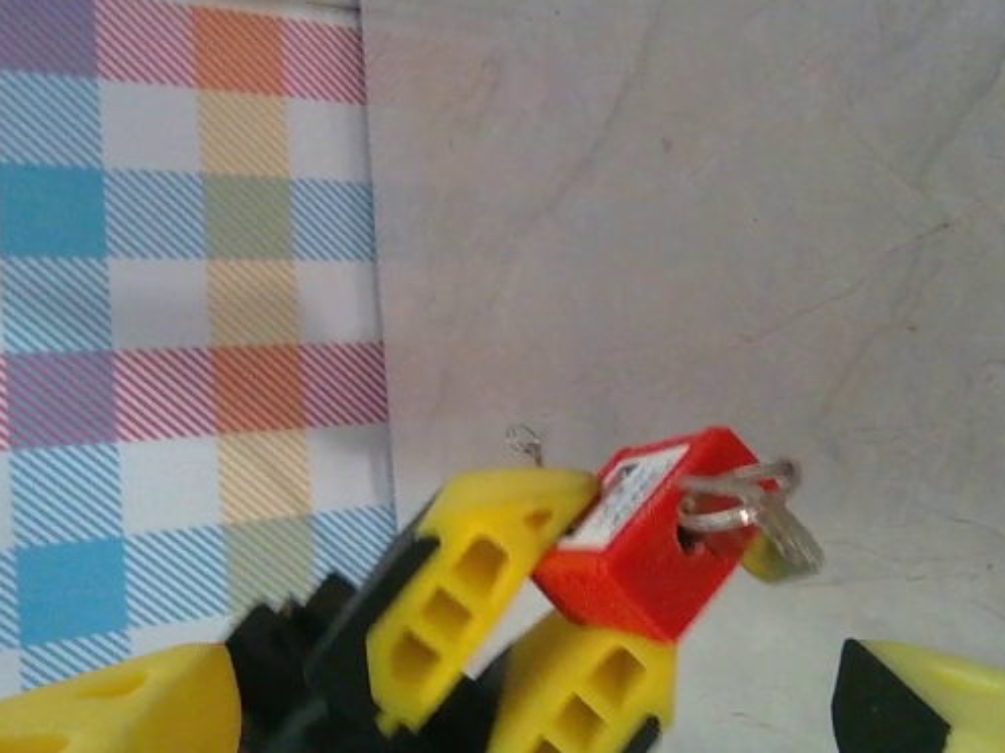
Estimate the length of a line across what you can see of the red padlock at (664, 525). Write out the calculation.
Actual size ≈ 4.7 cm
Edges: (598, 624), (729, 430)
Size in the image = √((729 − 598)² + (624 − 430)²) = 234 px
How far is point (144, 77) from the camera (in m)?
0.774
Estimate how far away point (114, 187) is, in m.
0.755
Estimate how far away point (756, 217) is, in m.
0.319
